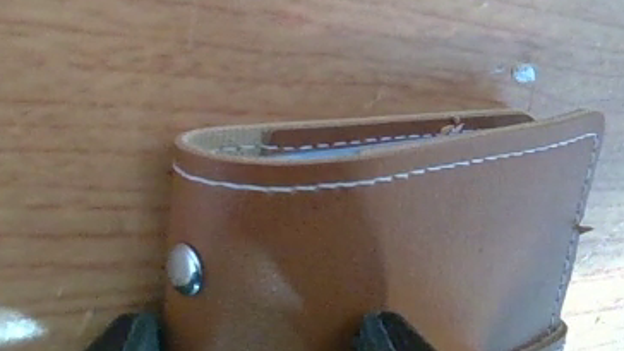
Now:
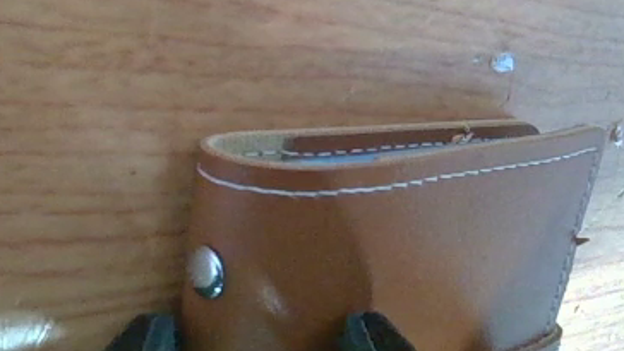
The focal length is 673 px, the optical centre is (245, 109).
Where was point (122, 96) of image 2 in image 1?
[161, 98]
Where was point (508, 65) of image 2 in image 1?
[529, 76]
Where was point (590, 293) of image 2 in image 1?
[611, 304]
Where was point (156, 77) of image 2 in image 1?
[193, 81]
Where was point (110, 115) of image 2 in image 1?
[150, 116]
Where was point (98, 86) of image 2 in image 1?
[139, 88]
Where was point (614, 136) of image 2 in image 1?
out of view
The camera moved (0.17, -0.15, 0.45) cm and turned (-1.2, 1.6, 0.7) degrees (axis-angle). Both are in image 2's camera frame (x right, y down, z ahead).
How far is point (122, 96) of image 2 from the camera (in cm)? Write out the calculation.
In image 1: (161, 98)
Lens distortion: small
Without the rotation = (161, 98) rotated by (1.2, -1.6, -0.7) degrees = (142, 85)
Shift in x = 142 − 122 = 20 px
Pixels from centre = 142 − 245 = -103 px
Depth = (focal length × move right − pixels from centre × move ahead) ÷ shift = (673 × 0.17 − (-103) × 0.45) ÷ 20 = (114.41 − (-46.35)) ÷ 20 = 160.76 ÷ 20 = 8.0 cm
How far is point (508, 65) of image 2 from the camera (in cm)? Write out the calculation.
In image 1: (529, 76)
Lens distortion: small
Without the rotation = (529, 76) rotated by (1.2, -1.6, -0.7) degrees = (507, 59)
Shift in y = 59 − 65 = -6 px, too small to triangulate
Depth ≈ 11.7 cm
